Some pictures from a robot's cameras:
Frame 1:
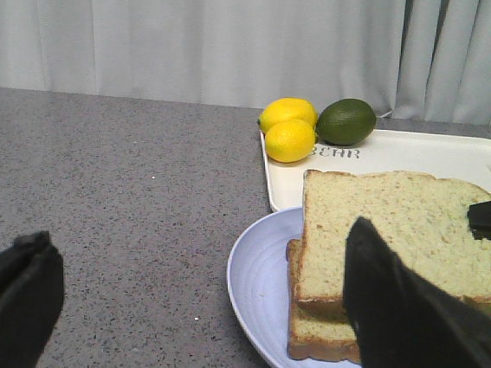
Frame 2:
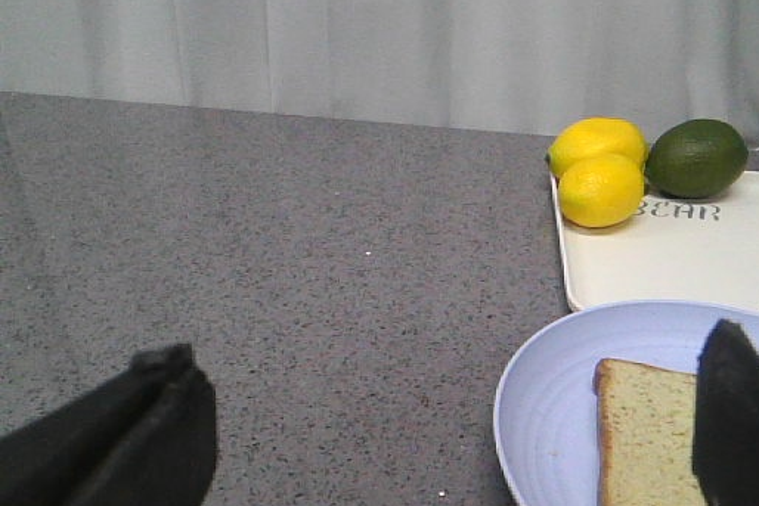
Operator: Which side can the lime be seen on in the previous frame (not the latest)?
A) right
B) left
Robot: A
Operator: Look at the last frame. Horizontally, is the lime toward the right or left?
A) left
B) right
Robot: B
